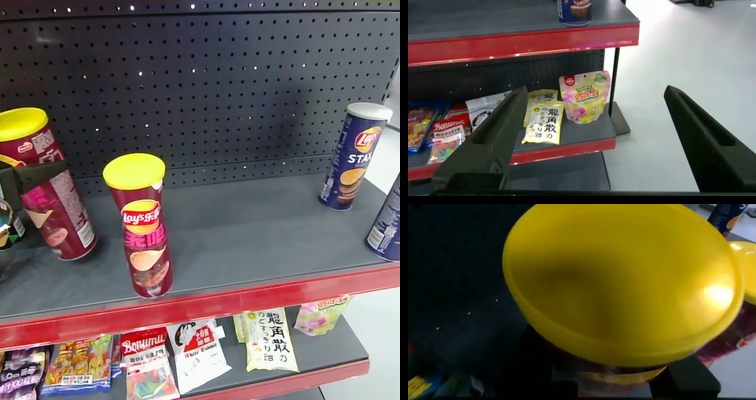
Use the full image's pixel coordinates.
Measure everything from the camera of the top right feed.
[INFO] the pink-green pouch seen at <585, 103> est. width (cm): 16.0
